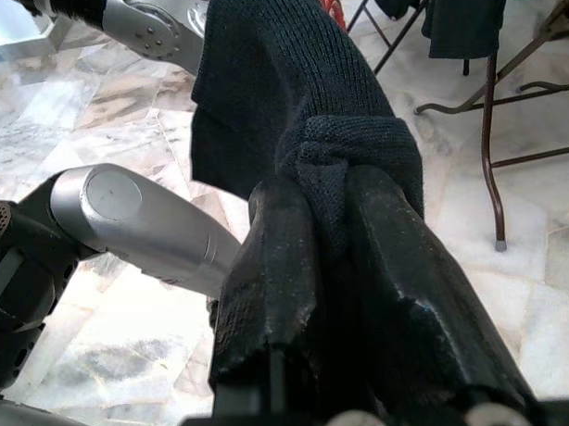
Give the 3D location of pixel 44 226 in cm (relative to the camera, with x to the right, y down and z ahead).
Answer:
(-18.9, 1.1, 29.2)

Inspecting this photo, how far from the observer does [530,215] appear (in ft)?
3.454

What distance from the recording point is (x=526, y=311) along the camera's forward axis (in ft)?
2.884

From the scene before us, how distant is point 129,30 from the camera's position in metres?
0.280

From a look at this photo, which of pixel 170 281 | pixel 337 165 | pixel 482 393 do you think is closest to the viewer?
pixel 482 393

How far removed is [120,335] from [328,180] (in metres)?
0.994

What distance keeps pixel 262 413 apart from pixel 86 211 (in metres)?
0.293

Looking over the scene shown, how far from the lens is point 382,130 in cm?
9.2

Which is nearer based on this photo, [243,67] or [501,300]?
[243,67]

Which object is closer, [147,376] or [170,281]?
[170,281]

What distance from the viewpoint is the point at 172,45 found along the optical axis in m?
0.289

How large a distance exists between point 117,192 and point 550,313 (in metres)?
0.977

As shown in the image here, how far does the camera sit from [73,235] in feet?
1.024

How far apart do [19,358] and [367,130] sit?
294mm

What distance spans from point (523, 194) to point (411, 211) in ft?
4.090

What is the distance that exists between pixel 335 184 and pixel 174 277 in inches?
13.47

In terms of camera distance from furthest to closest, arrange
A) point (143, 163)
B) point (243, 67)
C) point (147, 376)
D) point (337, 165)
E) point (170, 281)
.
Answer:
point (143, 163) > point (147, 376) > point (170, 281) > point (243, 67) > point (337, 165)

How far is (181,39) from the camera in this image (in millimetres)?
283

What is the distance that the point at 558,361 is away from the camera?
0.804 meters

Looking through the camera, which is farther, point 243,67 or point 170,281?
point 170,281

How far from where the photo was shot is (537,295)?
0.897 metres

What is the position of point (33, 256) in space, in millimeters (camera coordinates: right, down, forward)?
(-184, 32, 272)

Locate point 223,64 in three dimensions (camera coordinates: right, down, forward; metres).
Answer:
(-0.020, -0.048, 0.121)
